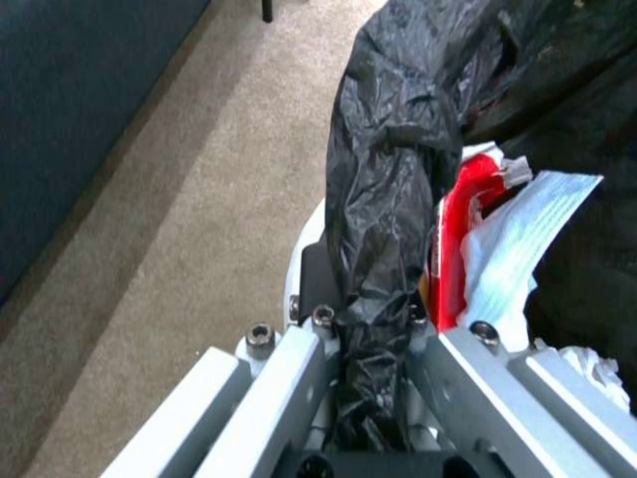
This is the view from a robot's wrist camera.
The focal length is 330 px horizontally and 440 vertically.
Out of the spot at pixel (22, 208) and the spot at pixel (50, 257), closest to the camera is the spot at pixel (22, 208).
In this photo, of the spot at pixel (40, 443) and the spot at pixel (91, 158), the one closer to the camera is the spot at pixel (91, 158).
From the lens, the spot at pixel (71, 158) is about 13.8 inches away.
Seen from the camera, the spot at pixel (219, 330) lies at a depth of 20.1 inches.
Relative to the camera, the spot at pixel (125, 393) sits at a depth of 18.3 inches.
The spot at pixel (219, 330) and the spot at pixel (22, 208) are 10.7 inches apart.
